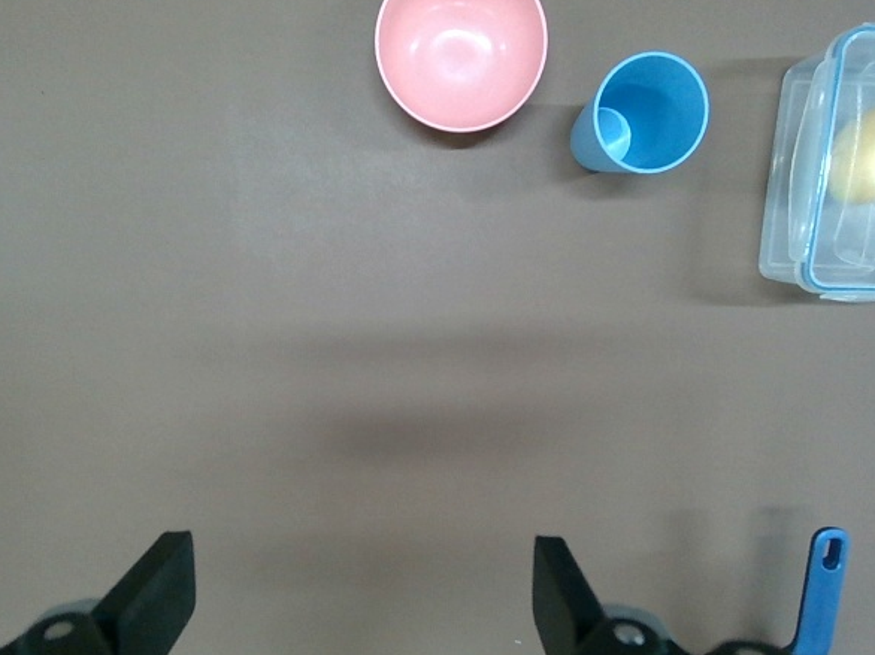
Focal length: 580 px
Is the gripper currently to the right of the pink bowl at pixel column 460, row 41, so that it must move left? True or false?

False.

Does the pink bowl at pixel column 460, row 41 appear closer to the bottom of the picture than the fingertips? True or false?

False.

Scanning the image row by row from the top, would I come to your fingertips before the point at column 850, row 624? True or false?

True.

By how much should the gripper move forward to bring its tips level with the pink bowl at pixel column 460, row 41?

35.4cm.

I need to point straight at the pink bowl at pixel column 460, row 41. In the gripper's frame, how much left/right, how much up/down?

5.9cm to the right, then 27.1cm up.

